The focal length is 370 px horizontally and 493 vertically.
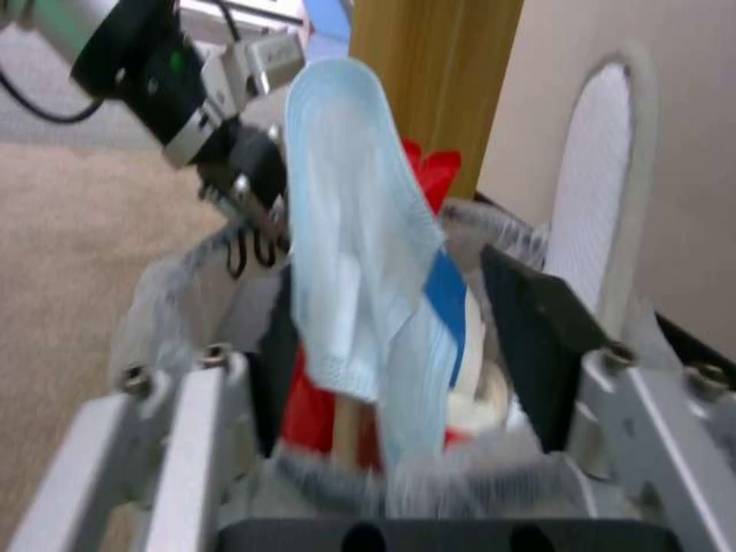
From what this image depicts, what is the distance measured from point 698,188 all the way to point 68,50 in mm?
1116

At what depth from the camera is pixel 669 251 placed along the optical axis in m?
0.892

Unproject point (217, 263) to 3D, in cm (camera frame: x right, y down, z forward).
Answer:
(-10.5, -0.7, 25.8)

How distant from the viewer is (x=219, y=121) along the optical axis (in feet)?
0.793

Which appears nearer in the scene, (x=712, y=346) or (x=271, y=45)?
(x=271, y=45)

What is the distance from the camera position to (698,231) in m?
0.845

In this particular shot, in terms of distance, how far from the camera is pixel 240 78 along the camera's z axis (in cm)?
25.2

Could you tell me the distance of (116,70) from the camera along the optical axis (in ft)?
0.703

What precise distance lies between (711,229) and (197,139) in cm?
105.1

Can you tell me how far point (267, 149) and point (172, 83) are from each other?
0.204 feet

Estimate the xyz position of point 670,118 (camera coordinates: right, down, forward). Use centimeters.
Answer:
(71.2, -28.0, 87.4)

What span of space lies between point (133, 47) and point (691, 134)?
108.4cm

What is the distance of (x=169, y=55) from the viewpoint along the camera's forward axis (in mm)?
222

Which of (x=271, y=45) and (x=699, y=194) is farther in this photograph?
(x=699, y=194)

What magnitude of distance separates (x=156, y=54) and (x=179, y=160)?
0.049 metres

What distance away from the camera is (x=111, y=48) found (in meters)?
0.207

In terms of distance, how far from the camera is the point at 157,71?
0.727 feet

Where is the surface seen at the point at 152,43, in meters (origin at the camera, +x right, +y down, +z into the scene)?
(-0.127, -0.102, 0.217)

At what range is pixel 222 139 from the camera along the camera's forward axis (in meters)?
0.246

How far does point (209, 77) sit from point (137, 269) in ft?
2.062
